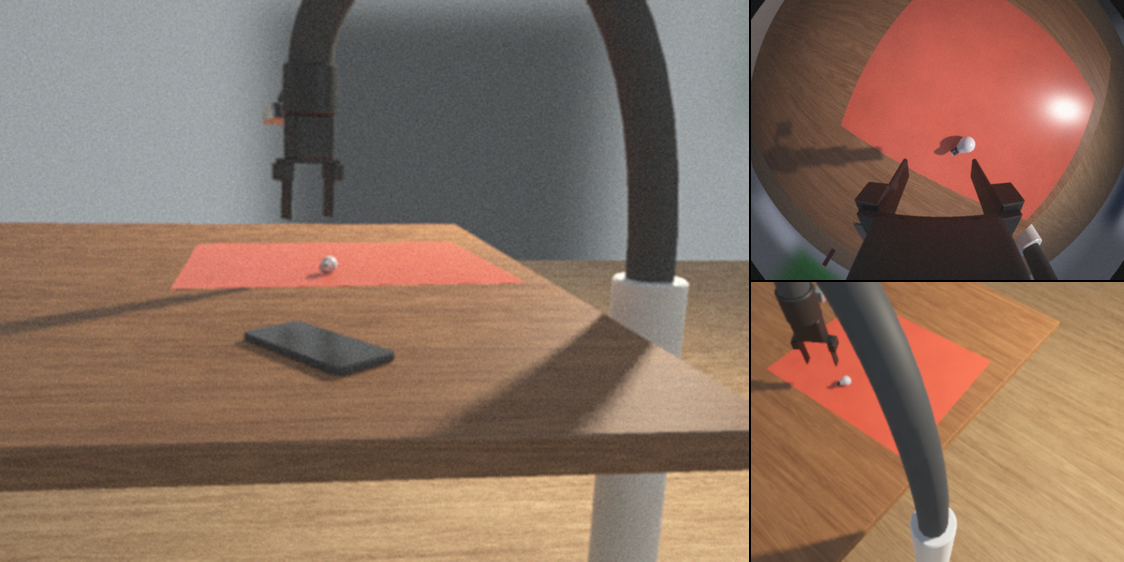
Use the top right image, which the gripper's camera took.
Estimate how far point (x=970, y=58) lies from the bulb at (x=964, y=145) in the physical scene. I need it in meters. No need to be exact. 0.13 m
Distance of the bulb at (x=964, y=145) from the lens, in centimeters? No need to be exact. 19 cm
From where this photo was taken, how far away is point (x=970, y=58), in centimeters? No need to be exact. 18 cm
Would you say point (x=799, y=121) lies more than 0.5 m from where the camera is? No
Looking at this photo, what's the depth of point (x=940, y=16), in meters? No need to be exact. 0.16 m
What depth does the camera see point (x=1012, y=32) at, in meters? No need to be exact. 0.16 m
